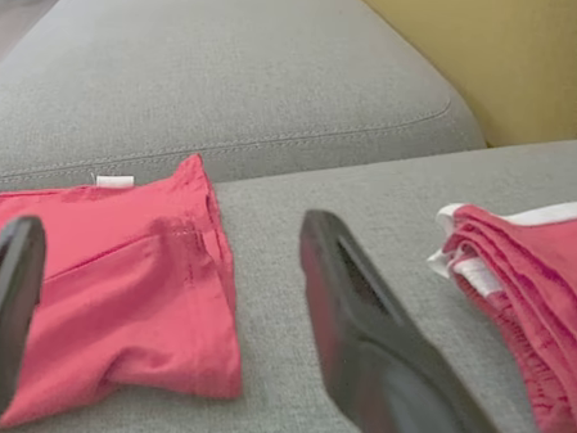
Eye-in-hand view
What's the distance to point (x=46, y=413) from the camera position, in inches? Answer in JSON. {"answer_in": 8.6}
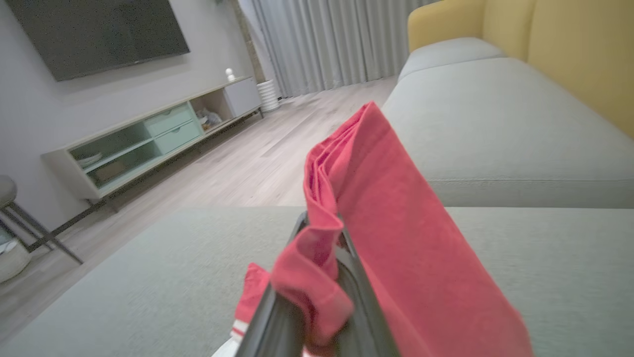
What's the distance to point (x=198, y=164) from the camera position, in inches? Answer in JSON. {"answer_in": 82.9}
